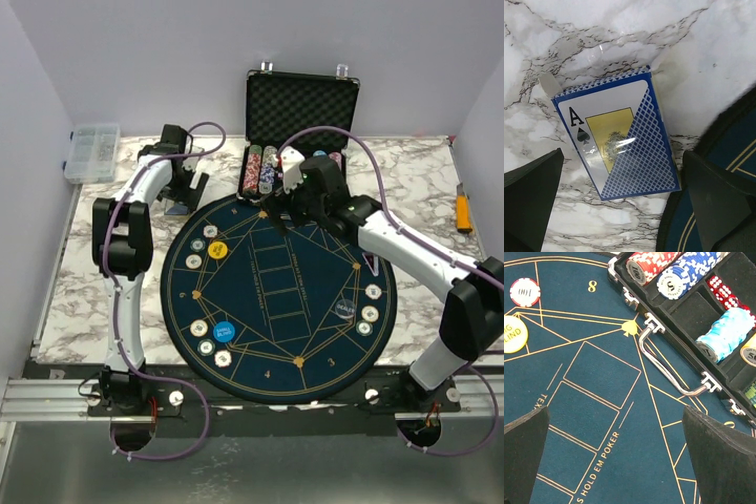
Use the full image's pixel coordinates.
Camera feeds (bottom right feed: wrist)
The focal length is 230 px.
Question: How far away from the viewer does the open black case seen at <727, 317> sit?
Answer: 30.2 cm

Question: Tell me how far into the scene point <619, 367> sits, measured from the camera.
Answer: 31.6 cm

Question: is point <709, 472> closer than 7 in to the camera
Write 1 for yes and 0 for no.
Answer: 1

